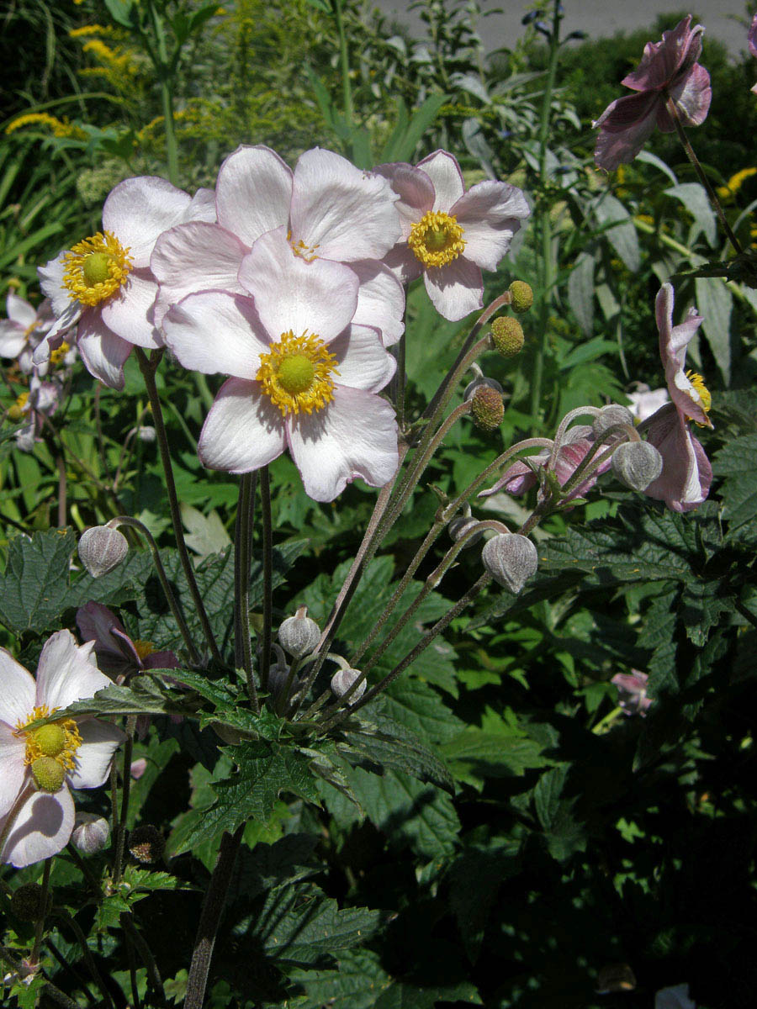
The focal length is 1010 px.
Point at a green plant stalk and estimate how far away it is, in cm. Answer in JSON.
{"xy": [171, 493], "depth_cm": 28.8}
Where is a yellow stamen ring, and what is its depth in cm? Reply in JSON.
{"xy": [298, 373], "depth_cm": 25.0}
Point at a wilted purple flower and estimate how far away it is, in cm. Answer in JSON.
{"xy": [653, 97], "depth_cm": 32.9}
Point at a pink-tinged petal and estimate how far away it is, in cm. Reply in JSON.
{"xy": [344, 443], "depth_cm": 26.1}
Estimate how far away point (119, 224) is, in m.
0.278
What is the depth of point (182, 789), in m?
0.441
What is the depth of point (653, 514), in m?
0.379
